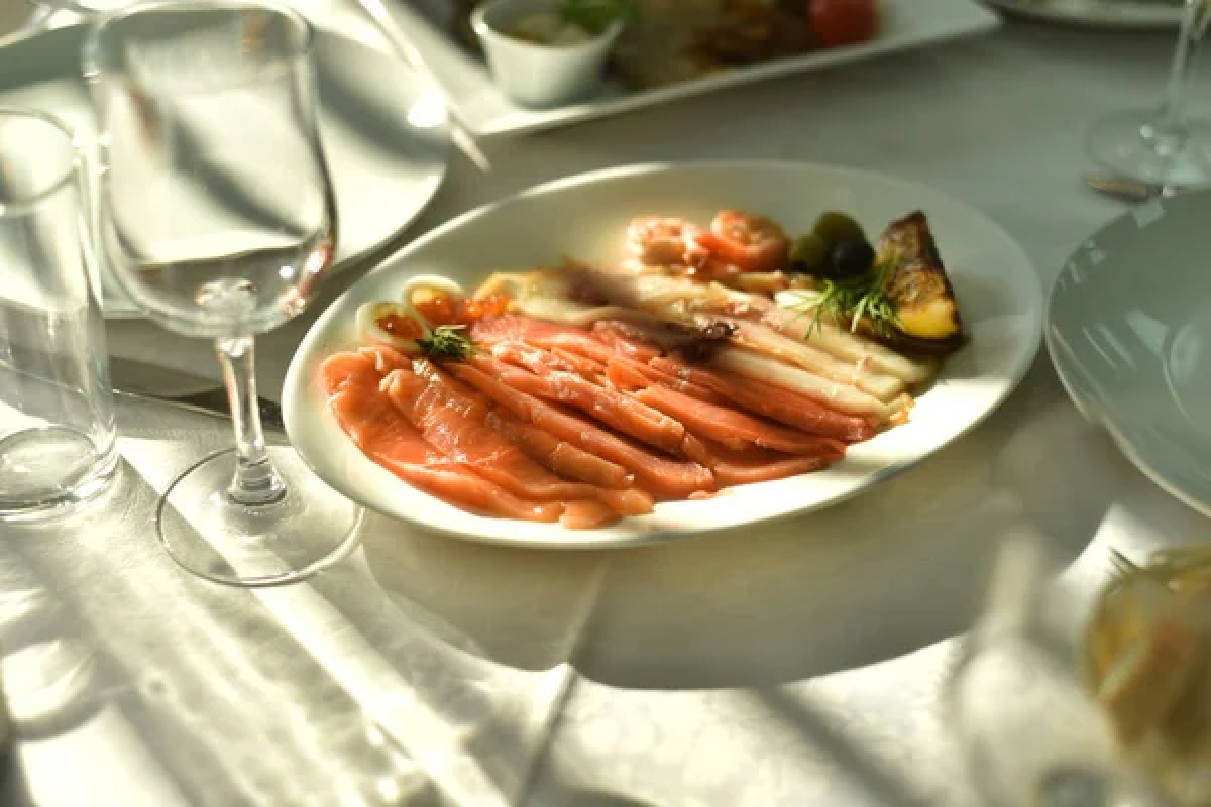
What's the overall length of the wine glass base seen at (255,527)?
A) 109 mm
B) 71 mm
-> B
How long do you think the white plate seen at (598,237) is?
A) 423 mm
B) 299 mm
C) 599 mm
-> B
how far away is the white plate seen at (598,237) from the camera in this shot
A) 1907 mm
B) 916 mm
-> B
